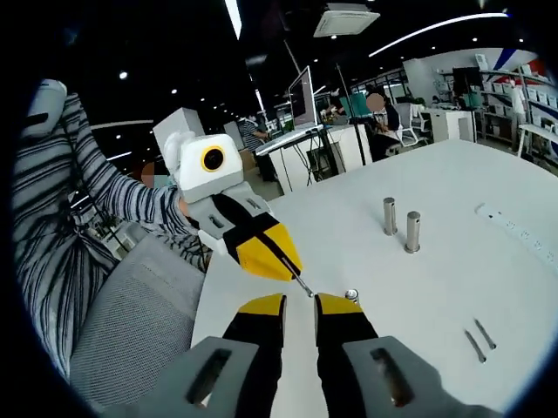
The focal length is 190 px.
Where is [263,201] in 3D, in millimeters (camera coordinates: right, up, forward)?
(-28, 13, 192)

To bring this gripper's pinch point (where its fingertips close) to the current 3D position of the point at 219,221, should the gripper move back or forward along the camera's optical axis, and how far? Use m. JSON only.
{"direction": "forward", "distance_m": 0.039}

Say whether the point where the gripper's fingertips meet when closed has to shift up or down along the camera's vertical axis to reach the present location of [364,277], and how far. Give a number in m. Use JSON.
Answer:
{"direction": "down", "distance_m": 0.028}

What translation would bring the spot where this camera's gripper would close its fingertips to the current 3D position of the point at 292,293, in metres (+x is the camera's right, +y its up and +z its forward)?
(-0.001, -0.057, 0.129)

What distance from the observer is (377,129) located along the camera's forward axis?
2027 millimetres

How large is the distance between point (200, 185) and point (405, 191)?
0.431 meters

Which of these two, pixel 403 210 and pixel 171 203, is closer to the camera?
pixel 171 203

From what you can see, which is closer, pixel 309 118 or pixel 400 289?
pixel 400 289

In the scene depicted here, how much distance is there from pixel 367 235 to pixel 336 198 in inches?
7.05

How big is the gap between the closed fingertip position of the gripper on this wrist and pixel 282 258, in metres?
0.032

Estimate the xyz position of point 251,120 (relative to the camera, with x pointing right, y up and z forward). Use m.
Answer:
(-1.042, 2.478, 4.398)

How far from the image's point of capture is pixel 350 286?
0.230 meters

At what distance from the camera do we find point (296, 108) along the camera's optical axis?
2.558ft

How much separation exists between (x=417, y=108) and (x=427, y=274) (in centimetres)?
382.7

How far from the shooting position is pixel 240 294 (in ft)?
0.927

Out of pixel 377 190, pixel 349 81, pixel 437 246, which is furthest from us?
pixel 349 81

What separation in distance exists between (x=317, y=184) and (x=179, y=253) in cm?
71.1

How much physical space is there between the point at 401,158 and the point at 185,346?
817 millimetres

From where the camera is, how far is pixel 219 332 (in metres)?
0.220

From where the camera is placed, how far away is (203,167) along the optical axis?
165mm

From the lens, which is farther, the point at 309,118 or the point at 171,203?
the point at 309,118

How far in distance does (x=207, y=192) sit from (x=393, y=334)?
0.257 metres

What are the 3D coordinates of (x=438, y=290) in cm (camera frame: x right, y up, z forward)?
(18.7, -9.7, 16.1)

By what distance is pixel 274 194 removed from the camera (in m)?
2.991

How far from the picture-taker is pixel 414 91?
3605mm

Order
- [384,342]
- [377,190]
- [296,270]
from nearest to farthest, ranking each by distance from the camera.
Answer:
[384,342], [296,270], [377,190]

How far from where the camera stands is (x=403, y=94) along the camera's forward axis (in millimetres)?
3845
